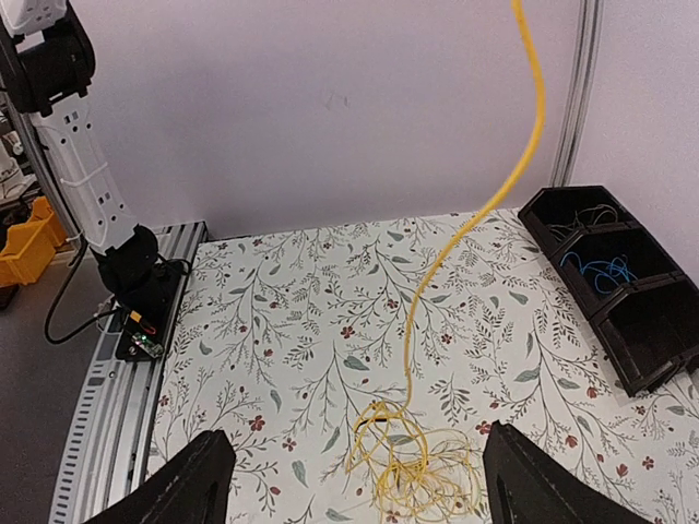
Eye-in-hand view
Which horizontal and vertical shift centers the end effector on the coil near 421,472? (in centimeters) A rough figure will do. Right 7 cm and down 25 cm.
Along the gripper's pointing direction, how far is the fingertip plane from the coil near 421,472? (in centimeters) A rough figure will do. Approx. 14 cm.
